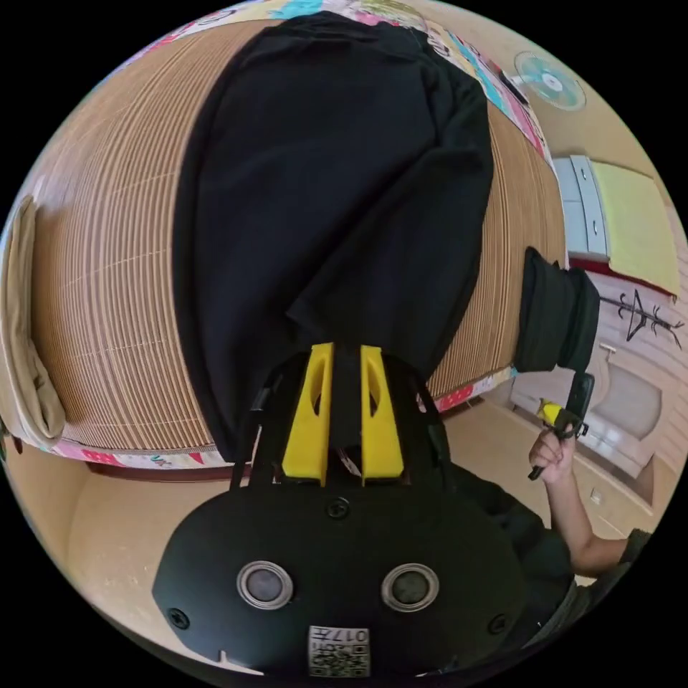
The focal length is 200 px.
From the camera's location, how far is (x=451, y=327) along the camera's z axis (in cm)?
32.2

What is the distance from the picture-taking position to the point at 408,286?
26.1cm

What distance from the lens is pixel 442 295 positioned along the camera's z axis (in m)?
0.284

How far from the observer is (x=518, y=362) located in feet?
1.532

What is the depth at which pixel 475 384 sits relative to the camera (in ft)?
1.318
